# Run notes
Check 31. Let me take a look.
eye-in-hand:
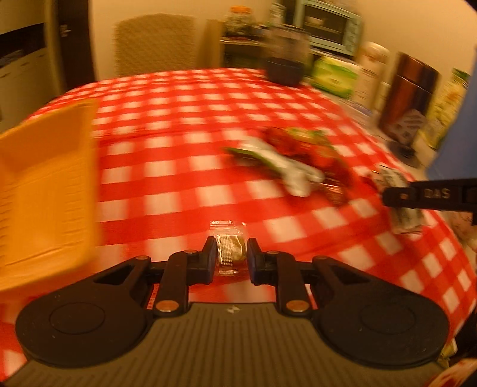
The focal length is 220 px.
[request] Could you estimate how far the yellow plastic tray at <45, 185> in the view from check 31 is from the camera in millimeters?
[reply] 219
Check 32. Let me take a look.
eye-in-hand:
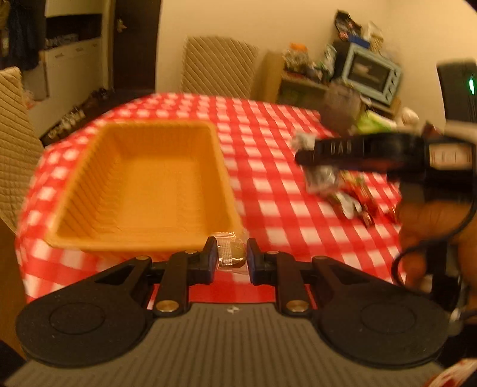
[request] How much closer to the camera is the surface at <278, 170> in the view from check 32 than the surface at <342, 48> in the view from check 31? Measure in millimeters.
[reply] 616
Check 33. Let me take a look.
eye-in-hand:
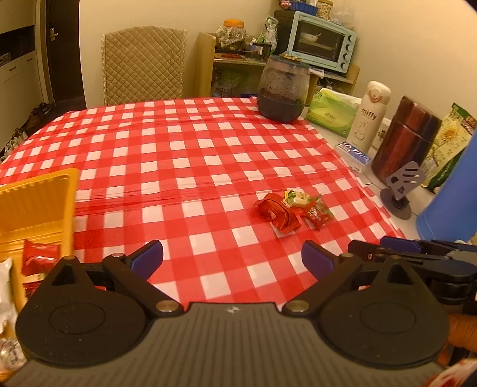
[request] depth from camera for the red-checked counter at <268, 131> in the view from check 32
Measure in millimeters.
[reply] 575
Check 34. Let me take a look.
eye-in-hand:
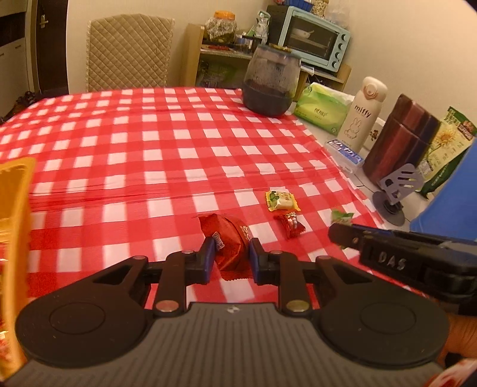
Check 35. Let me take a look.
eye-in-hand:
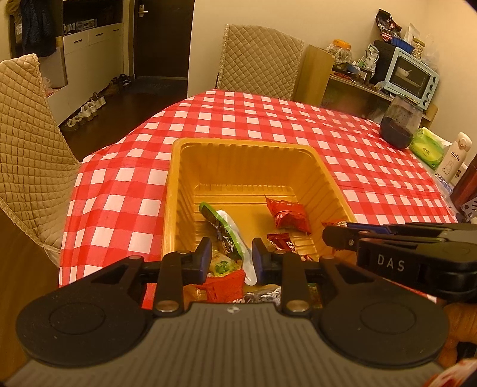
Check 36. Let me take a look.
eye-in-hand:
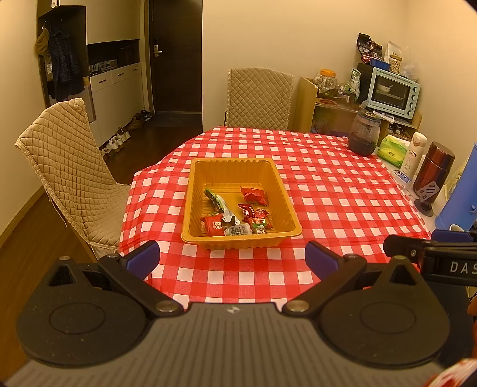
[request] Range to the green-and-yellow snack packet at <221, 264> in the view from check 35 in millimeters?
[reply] 226
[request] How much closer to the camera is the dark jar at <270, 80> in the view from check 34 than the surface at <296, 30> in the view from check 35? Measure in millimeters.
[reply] 645
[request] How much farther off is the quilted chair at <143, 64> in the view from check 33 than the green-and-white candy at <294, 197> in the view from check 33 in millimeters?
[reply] 605
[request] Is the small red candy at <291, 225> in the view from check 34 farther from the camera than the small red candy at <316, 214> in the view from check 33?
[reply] No
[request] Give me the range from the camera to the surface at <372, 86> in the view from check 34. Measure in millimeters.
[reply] 363
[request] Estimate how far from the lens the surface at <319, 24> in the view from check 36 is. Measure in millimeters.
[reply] 1226
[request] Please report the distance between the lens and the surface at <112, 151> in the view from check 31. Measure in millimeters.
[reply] 278
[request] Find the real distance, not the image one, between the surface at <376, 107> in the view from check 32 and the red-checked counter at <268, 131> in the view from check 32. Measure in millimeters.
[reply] 1148
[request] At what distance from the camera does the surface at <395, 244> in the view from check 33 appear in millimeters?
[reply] 188
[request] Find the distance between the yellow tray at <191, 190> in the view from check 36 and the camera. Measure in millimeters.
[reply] 479
